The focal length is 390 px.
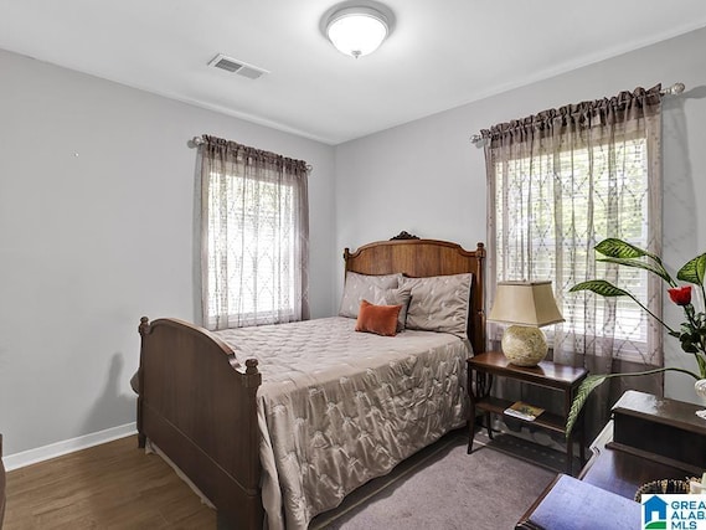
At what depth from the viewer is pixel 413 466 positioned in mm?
2430

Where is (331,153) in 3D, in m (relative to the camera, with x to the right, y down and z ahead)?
(-0.25, -1.27, 4.39)

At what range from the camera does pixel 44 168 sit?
2.46m

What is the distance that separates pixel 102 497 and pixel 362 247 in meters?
2.83

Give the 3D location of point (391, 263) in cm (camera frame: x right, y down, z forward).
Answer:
(36, -1, 371)

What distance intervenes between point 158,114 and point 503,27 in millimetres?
2524

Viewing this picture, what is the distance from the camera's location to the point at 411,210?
3.64 m

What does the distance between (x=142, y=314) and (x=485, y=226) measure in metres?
2.77

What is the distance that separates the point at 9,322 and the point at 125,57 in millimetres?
1853

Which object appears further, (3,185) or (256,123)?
(256,123)

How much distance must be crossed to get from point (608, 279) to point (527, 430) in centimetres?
120

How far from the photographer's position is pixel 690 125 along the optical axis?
90.0 inches

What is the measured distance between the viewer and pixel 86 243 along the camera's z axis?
2633 millimetres

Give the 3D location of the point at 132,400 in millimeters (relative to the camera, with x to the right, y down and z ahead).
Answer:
(-1688, 1033, 2876)

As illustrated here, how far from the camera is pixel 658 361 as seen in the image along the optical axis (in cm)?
231

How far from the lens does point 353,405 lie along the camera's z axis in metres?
2.03

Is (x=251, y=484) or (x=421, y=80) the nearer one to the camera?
(x=251, y=484)

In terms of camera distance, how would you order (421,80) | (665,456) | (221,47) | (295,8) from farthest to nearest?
(421,80), (221,47), (295,8), (665,456)

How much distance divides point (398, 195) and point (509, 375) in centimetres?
196

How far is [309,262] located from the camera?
13.4ft

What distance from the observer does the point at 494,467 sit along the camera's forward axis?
244 cm

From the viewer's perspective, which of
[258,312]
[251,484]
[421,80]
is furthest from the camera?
[258,312]

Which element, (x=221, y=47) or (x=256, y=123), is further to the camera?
(x=256, y=123)
